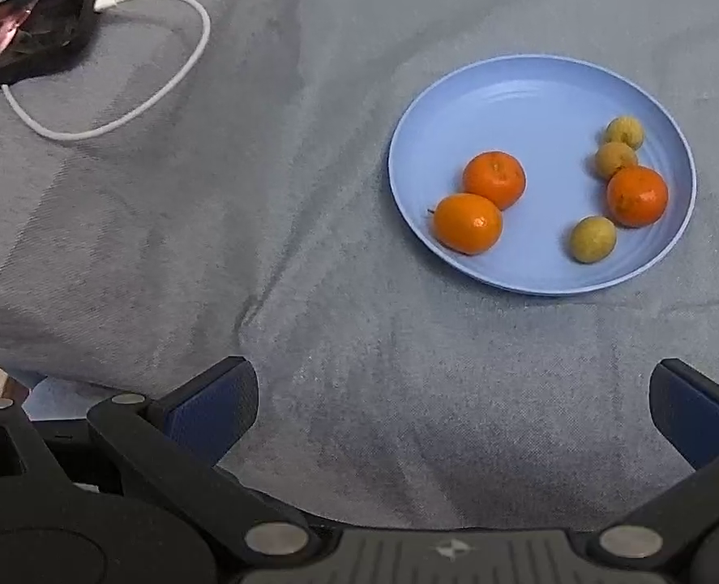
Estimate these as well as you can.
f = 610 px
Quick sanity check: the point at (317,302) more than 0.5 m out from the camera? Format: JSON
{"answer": false}
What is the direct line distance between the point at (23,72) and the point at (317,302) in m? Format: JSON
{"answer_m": 0.214}
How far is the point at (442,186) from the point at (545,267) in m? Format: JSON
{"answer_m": 0.085}
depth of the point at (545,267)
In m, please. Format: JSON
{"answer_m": 0.342}
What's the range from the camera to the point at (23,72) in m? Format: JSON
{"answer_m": 0.269}
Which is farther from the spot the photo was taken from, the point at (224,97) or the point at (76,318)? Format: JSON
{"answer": "point at (224,97)"}
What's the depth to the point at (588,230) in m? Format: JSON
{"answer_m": 0.331}
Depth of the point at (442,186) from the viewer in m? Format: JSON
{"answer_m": 0.377}
